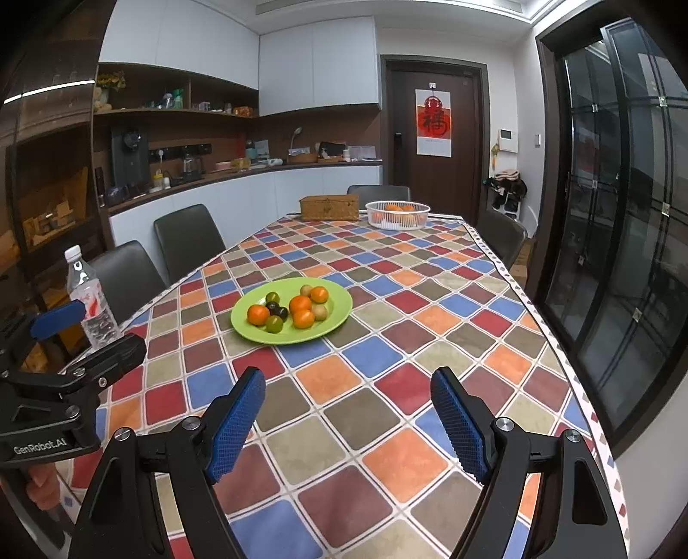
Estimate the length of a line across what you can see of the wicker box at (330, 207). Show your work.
Actual size ≈ 25.3 cm
Opposite edges: (300, 207), (358, 207)
Apparent size = 358 - 300 = 58 px
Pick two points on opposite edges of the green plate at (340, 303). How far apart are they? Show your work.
Actual size ≈ 21.8 cm
Opposite edges: (231, 321), (351, 300)
Apparent size = sqrt((351 - 231)^2 + (321 - 300)^2) = 122 px
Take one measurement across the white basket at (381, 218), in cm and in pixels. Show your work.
Actual size ≈ 23.0 cm
Opposite edges: (367, 214), (427, 217)
Apparent size = sqrt((427 - 367)^2 + (217 - 214)^2) = 60 px
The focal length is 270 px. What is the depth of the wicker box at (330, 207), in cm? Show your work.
Depth = focal length * actual size / apparent size = 270 * 25.3 / 58 = 117.8 cm
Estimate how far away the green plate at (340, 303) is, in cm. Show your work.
Depth = focal length * actual size / apparent size = 270 * 21.8 / 122 = 48.2 cm
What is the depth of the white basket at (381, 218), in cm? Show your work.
Depth = focal length * actual size / apparent size = 270 * 23.0 / 60 = 103.5 cm
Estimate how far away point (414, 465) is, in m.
0.223
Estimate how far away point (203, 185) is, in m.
1.245
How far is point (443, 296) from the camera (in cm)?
51.8
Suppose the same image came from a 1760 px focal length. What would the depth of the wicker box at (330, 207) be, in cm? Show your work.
Depth = focal length * actual size / apparent size = 1760 * 25.3 / 58 = 767.7 cm
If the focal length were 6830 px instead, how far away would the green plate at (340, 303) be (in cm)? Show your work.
Depth = focal length * actual size / apparent size = 6830 * 21.8 / 122 = 1220.4 cm
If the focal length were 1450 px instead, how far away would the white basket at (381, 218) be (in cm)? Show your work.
Depth = focal length * actual size / apparent size = 1450 * 23.0 / 60 = 555.8 cm
